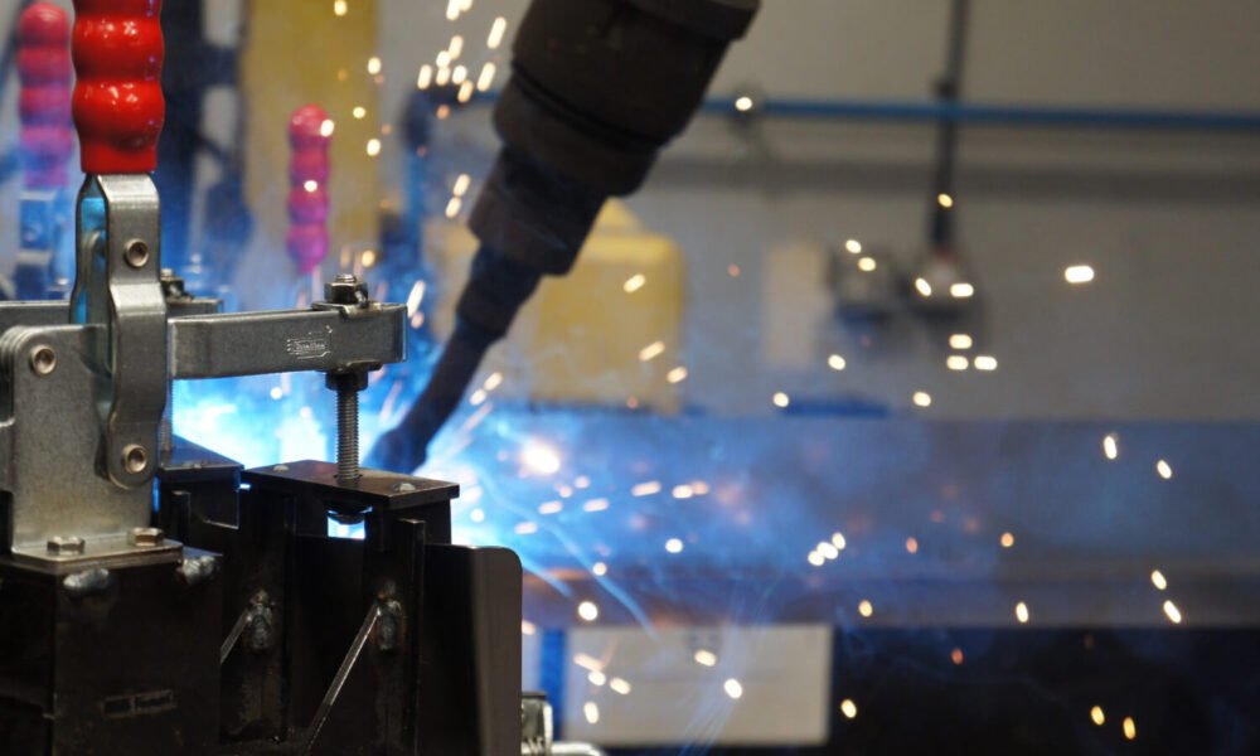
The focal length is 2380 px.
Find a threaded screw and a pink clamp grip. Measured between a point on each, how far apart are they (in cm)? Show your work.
Threaded screw: pixel (347, 431), depth: about 88.5 cm
Pink clamp grip: pixel (308, 187), depth: about 132.7 cm
Offset in the image plane: about 14.6 cm
Depth offset = 132.7 - 88.5 = 44.2 cm
Straight-line distance = sqrt(offset in the image plane^2 + depth offset^2) = sqrt(14.6^2 + 44.2^2) = 46.5 cm
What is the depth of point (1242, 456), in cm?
176.3
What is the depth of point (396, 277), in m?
1.451
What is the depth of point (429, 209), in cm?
149.5
